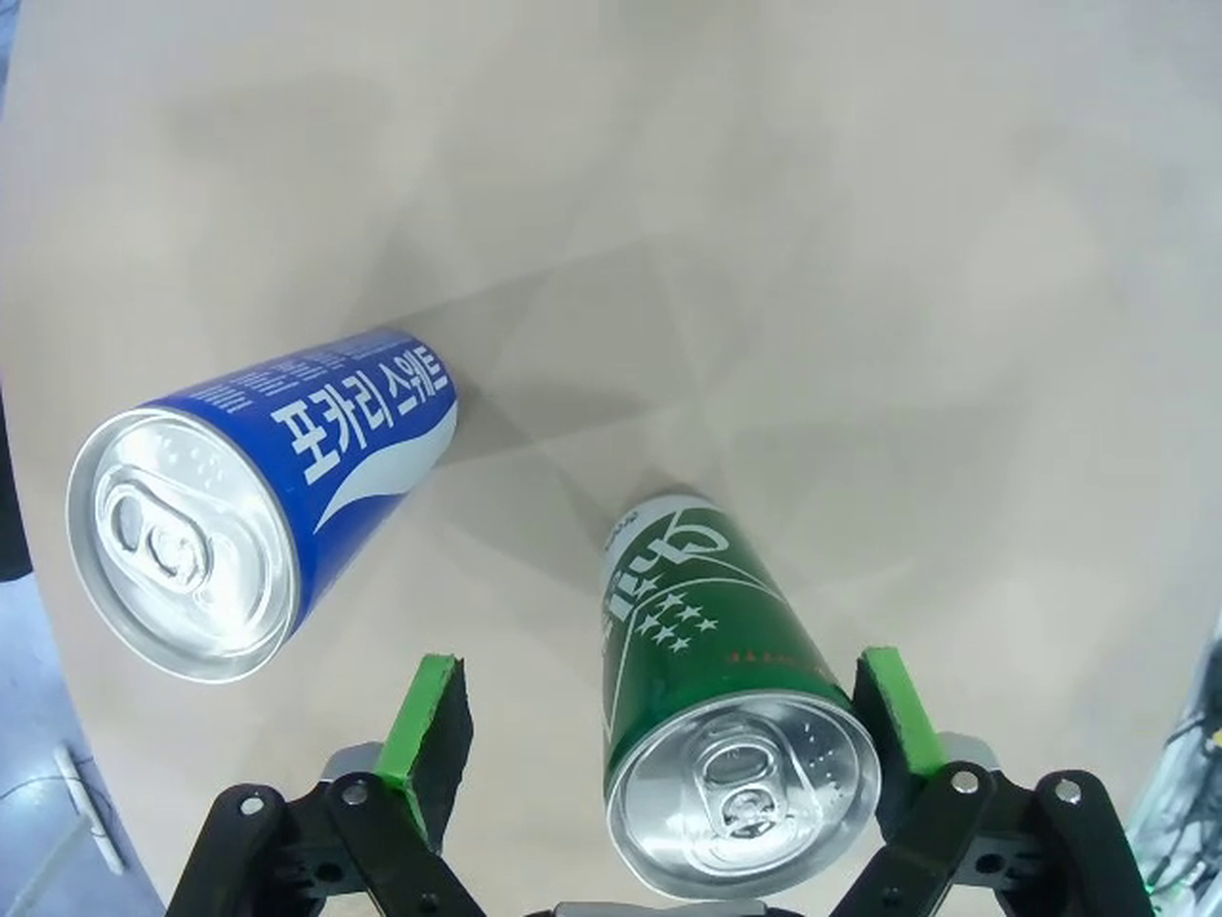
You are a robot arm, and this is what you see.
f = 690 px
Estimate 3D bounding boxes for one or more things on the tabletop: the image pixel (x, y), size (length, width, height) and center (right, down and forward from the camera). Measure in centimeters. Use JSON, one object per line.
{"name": "blue beverage can", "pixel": [207, 522], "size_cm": [5.7, 5.1, 12.8], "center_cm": [-7.7, 0.0, 16.7]}
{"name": "green soda can", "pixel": [737, 765], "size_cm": [5.5, 5.1, 12.9], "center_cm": [2.5, 4.8, 17.9]}

